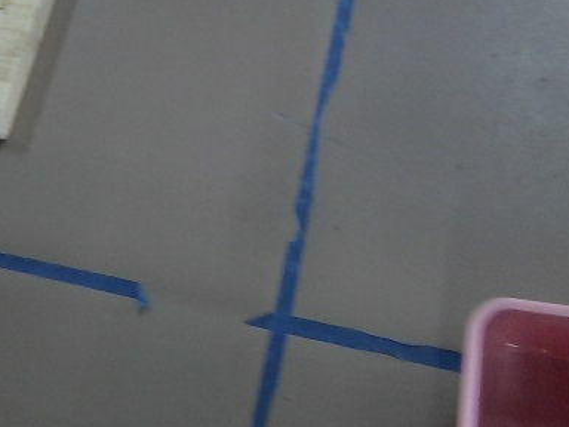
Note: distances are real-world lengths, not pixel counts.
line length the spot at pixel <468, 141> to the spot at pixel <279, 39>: 13.5 cm
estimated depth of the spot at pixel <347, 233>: 39.1 cm
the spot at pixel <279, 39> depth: 43.3 cm
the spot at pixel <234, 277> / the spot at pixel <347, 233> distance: 7.0 cm
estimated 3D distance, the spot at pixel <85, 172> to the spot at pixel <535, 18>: 29.1 cm
